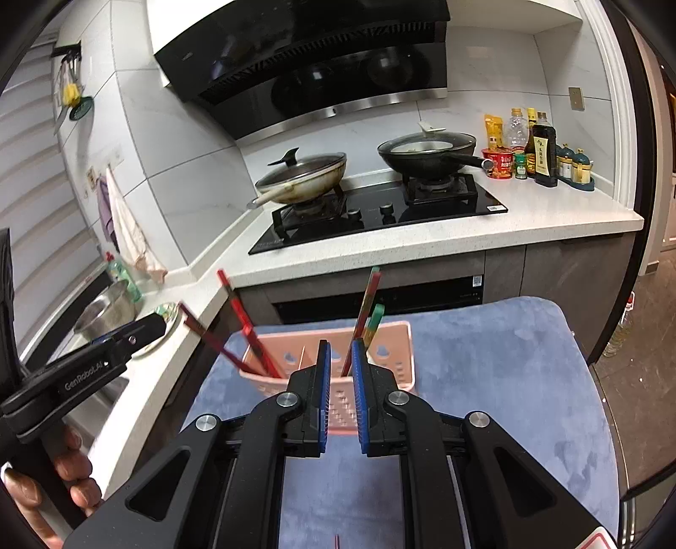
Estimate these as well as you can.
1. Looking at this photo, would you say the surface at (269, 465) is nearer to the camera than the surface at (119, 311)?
yes
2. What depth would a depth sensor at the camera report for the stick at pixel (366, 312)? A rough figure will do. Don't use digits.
twenty-five centimetres
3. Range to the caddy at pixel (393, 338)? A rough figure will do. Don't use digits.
twenty-seven centimetres
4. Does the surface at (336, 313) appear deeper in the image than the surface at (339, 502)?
yes
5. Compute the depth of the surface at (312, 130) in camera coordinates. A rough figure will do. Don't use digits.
ninety-four centimetres
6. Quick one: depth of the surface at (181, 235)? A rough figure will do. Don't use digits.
sixty-eight centimetres
